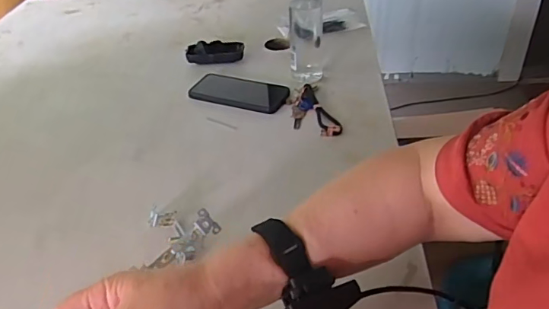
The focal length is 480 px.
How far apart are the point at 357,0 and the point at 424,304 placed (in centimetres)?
100.8

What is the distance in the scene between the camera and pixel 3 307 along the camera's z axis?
20.28 inches

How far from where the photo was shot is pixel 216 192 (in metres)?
0.642

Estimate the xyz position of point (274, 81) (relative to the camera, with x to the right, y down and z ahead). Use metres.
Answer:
(0.001, -0.135, 0.878)

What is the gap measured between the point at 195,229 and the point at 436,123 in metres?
1.031

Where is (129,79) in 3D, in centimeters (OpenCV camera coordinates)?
(-28.8, -14.9, 94.5)

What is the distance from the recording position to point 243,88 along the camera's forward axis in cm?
85.0

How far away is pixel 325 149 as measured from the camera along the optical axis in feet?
2.366

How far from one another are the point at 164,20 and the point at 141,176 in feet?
2.082

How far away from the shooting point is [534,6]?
2.353 m

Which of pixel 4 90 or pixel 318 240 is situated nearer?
pixel 318 240

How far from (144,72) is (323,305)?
2.382ft

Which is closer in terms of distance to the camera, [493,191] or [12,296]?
[493,191]

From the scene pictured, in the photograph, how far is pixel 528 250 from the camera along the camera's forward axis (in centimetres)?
30.8

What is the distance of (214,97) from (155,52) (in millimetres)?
282

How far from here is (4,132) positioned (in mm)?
788

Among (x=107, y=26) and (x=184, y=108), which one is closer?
(x=184, y=108)

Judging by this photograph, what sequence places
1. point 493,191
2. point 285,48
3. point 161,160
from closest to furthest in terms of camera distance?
1. point 493,191
2. point 161,160
3. point 285,48

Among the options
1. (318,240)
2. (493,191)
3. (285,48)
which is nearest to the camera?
(493,191)

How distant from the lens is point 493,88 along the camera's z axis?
8.217 feet

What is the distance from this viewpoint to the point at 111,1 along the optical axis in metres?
1.287

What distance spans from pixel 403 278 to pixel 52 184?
49.6 centimetres

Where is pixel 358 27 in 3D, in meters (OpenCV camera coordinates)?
(0.188, -0.284, 1.063)
